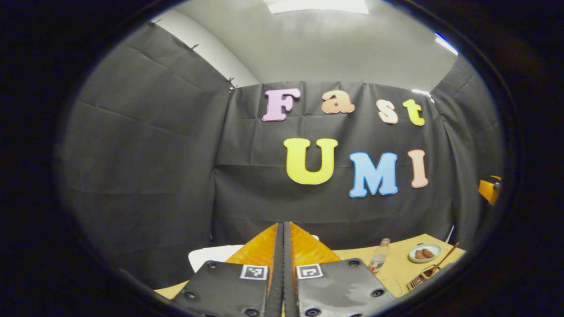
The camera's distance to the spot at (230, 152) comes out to 106 centimetres.
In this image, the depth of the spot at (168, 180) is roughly 67 centimetres.
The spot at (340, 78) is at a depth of 255 centimetres.
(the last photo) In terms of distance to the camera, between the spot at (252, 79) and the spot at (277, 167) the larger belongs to the spot at (252, 79).
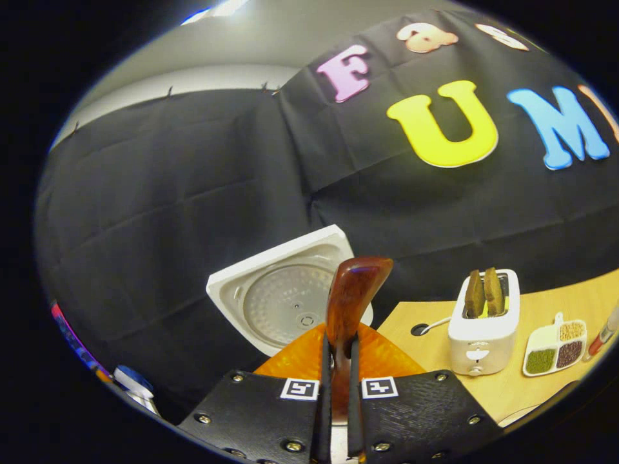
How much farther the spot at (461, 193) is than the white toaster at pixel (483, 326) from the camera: 31 centimetres.
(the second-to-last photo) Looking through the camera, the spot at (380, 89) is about 97 centimetres away.
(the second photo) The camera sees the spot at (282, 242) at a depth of 101 centimetres.
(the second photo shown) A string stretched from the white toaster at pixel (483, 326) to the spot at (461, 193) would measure 50 centimetres.
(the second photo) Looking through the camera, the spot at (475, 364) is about 21 centimetres away.
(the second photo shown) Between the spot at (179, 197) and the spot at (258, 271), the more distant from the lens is the spot at (179, 197).
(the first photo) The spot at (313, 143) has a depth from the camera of 94 centimetres.
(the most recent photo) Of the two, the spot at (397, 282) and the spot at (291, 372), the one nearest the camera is the spot at (291, 372).
